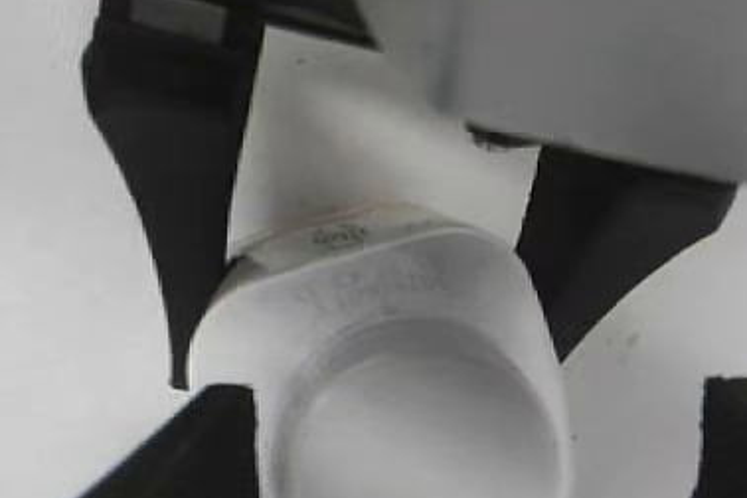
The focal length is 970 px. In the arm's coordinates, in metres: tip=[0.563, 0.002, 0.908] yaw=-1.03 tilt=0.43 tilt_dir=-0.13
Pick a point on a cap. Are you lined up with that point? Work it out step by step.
Cap: pixel (419, 471)
Where the gripper would land: (462, 435)
Gap right in the image ≈ -0.006 m
Gap up in the image ≈ -0.004 m
Image right, in the arm's axes = (cos(yaw), sin(yaw)) = (cos(-1.03), sin(-1.03)) = (0.515, -0.857)
Image up, in the arm's axes = (-sin(yaw), cos(yaw)) = (0.857, 0.515)
Move = gap right · image right + gap up · image up = -0.006 · (0.515, -0.857) + (-0.004) · (0.857, 0.515) = (-0.007, 0.003) m
New position = tip + move = (0.563, 0.002) + (-0.007, 0.003) = (0.556, 0.005) m
Distance to move = √((-0.007)² + 0.003²) = 0.008 m
Lined up (within 0.02 m)? 0.008 < 0.02, so yes
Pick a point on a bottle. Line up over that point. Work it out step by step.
Bottle: pixel (364, 291)
Where the gripper would land: (462, 435)
Gap right in the image ≈ -0.009 m
Gap up in the image ≈ 0.017 m
Image right, in the arm's axes = (cos(yaw), sin(yaw)) = (cos(-1.03), sin(-1.03)) = (0.515, -0.857)
Image up, in the arm's axes = (-sin(yaw), cos(yaw)) = (0.857, 0.515)
Move = gap right · image right + gap up · image up = -0.009 · (0.515, -0.857) + 0.017 · (0.857, 0.515) = (0.010, 0.016) m
New position = tip + move = (0.563, 0.002) + (0.010, 0.016) = (0.573, 0.018) m
Distance to move = √(0.010² + 0.016²) = 0.019 m
Already lined up (within 0.02 m)? 0.019 < 0.02, so yes
